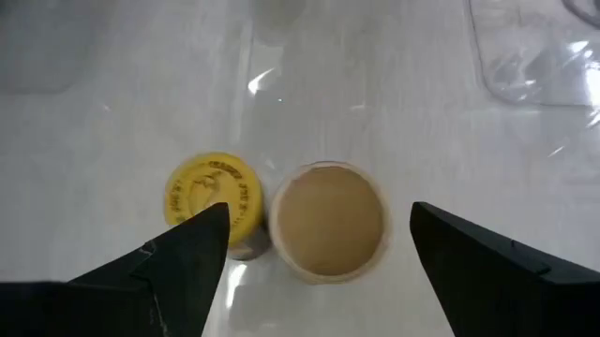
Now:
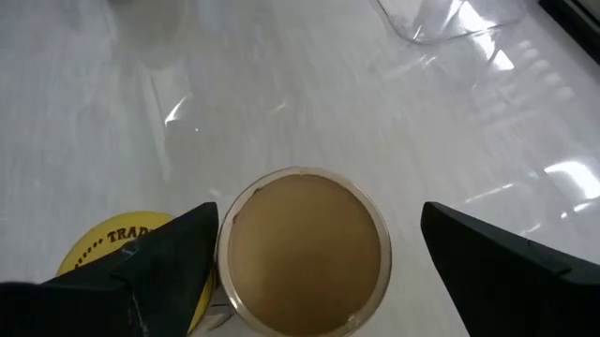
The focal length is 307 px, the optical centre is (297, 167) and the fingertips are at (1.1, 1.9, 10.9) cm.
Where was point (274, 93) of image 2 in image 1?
[353, 95]
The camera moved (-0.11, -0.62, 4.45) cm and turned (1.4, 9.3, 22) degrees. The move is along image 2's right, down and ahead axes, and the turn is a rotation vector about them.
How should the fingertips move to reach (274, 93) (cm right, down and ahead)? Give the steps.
In image 1: (353, 95)
Lens distortion: small
Corrected for the turn = (353, 95) rotated by (-1.4, -9.3, -22) degrees = (275, 97)
Disparity in y = 97 − 93 = 4 px, too small to triangulate
Depth by eye ≈ 25.5 cm
Right of the camera = (x − centre x) × depth / focal length = (274 − 297) × 25.5 / 307 = -1.9 cm
Down from the camera = (y − centre y) × depth / focal length = (93 − 167) × 25.5 / 307 = -6.1 cm
Offset = (right, down, depth) − fingertips = (-1.9, -6.1, 25.5) − (1.1, 1.9, 10.9) = (-3.0, -8.0, 14.6) cm
Is that point where the fingertips would close? no
